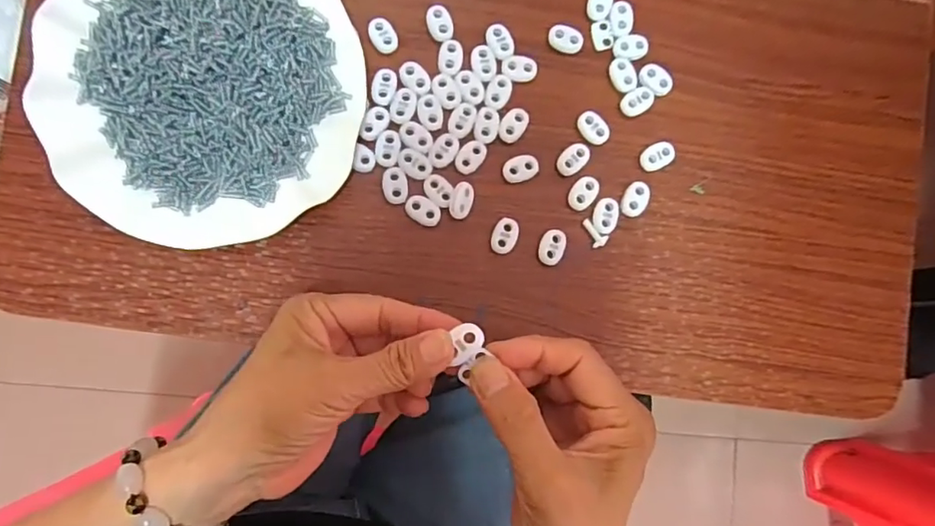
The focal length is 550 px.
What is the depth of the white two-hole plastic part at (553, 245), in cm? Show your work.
Opposite edges: (552, 229), (552, 266)
Actual size ≈ 2.3 cm
Size in pixels = 266 - 229 = 37 px
Depth = focal length · actual size / size in pixels = 550 · 2.3 / 37 = 34.2 cm
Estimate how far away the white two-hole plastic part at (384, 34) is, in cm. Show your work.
Opposite edges: (382, 17), (383, 54)
Actual size ≈ 2.3 cm
Size in pixels = √((383 - 382)² + (54 - 17)²) = 37 px
Depth = focal length · actual size / size in pixels = 550 · 2.3 / 37 = 34.2 cm
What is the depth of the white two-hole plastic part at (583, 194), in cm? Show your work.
Opposite edges: (594, 178), (571, 209)
Actual size ≈ 2.4 cm
Size in pixels = √((594 - 571)² + (209 - 178)²) = 39 px
Depth = focal length · actual size / size in pixels = 550 · 2.4 / 39 = 33.8 cm
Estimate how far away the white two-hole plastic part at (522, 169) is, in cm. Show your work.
Opposite edges: (501, 169), (539, 169)
Actual size ≈ 2.4 cm
Size in pixels = 539 - 501 = 38 px
Depth = focal length · actual size / size in pixels = 550 · 2.4 / 38 = 34.7 cm
